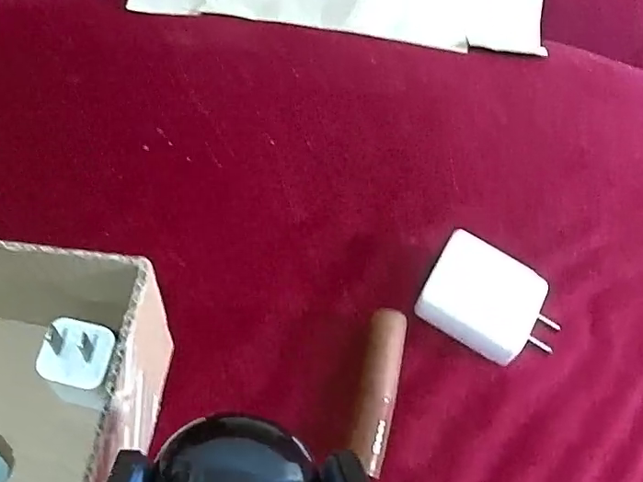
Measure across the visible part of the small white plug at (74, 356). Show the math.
Physical span ≈ 2.6 cm
Opposite edges: (66, 385), (86, 321)
Span in the image = √((86 − 66)² + (385 − 321)²) = 67 px
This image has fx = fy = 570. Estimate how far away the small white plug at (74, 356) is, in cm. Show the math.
Depth = focal length × physical span / span in the image = 570 × 2.6 / 67 = 22.1 cm
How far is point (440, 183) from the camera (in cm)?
28.6
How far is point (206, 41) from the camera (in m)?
0.34
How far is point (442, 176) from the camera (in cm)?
28.8
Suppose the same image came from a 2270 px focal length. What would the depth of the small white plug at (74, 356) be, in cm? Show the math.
Depth = focal length × physical span / span in the image = 2270 × 2.6 / 67 = 88.1 cm
